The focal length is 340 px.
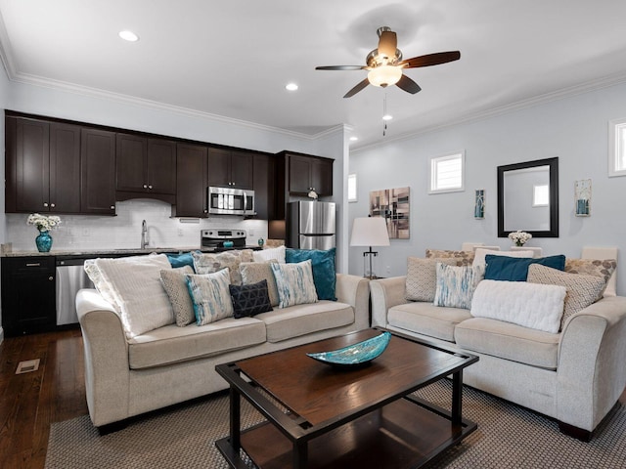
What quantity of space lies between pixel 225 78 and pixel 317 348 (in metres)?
3.38

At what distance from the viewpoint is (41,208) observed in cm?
388

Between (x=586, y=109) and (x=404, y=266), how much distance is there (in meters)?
3.41

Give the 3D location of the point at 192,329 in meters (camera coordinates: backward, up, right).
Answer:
(-2.20, -0.62, -0.78)

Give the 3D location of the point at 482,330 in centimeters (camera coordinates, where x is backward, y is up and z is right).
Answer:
(-222, -63, 111)

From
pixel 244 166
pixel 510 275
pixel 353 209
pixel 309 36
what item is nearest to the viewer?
pixel 510 275

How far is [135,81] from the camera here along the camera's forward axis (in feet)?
13.2

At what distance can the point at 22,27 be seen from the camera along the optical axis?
299 cm

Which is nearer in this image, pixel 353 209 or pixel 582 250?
pixel 582 250

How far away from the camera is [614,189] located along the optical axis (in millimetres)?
3922

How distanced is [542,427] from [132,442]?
2268mm

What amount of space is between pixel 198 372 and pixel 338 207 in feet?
13.6

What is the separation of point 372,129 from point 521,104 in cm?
224

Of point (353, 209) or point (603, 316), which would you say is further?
point (353, 209)

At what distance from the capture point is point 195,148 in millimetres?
4895

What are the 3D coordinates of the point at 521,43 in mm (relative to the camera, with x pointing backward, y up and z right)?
(-3197, 1805, 1971)

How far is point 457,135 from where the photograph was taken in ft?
18.1

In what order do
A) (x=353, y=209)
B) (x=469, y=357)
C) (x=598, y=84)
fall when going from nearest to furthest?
1. (x=469, y=357)
2. (x=598, y=84)
3. (x=353, y=209)

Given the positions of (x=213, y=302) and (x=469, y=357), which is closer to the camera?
(x=469, y=357)

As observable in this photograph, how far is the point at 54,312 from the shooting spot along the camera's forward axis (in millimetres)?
3717

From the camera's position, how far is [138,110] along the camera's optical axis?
4.64m

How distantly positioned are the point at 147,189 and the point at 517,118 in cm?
520

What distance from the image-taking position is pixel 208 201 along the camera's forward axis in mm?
4984
